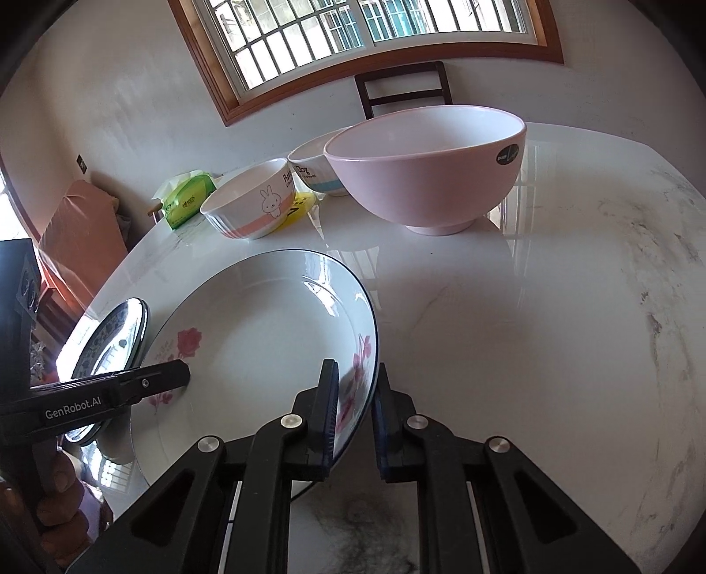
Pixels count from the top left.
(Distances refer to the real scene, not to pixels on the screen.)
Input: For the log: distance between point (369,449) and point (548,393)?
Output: Point (369,449) and point (548,393) are 91mm apart.
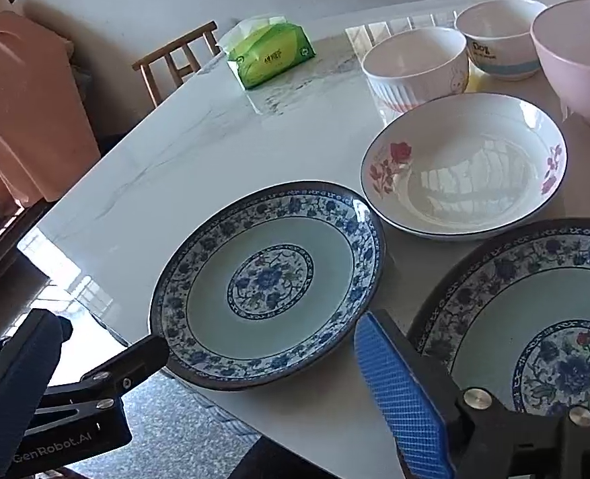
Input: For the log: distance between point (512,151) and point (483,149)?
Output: Point (512,151) and point (483,149) are 28mm apart.
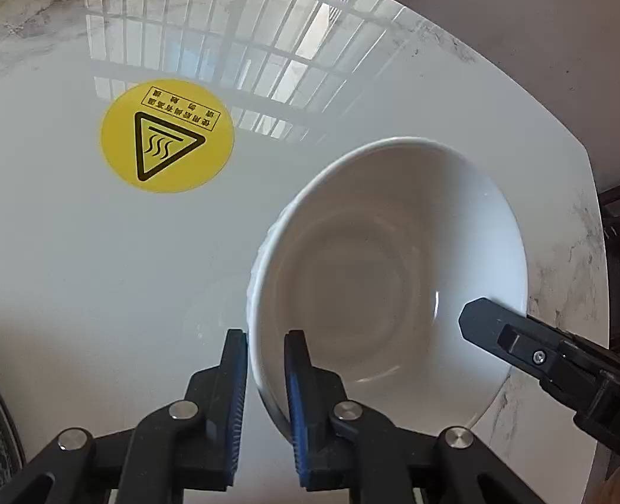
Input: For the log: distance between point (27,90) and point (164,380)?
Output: Point (27,90) and point (164,380) are 239mm apart.
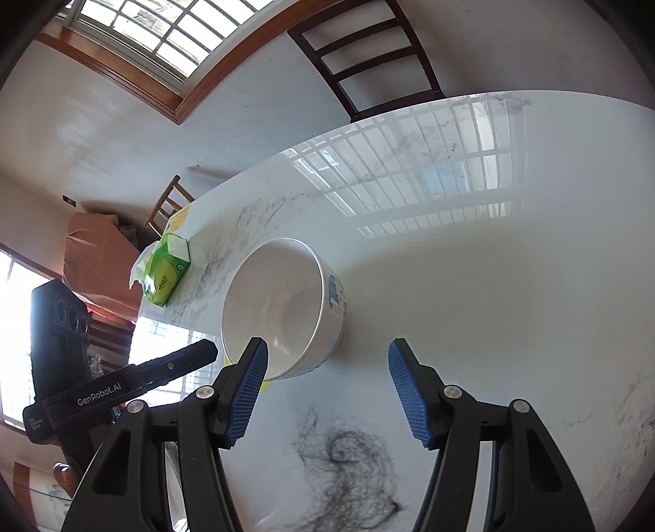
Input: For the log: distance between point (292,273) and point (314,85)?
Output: Point (292,273) and point (314,85) are 828mm apart.
